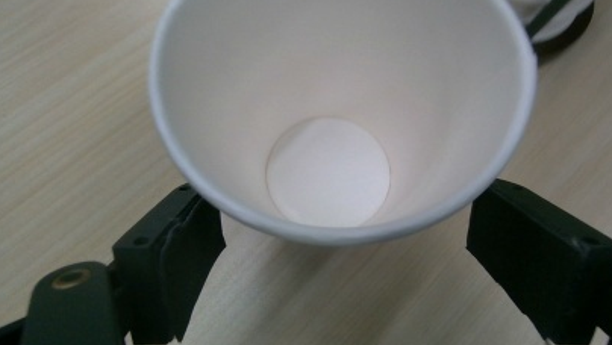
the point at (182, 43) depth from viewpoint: 8 centimeters
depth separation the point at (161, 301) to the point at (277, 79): 5 centimeters
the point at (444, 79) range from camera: 9 centimeters
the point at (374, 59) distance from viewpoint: 11 centimeters
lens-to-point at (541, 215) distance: 7 centimeters
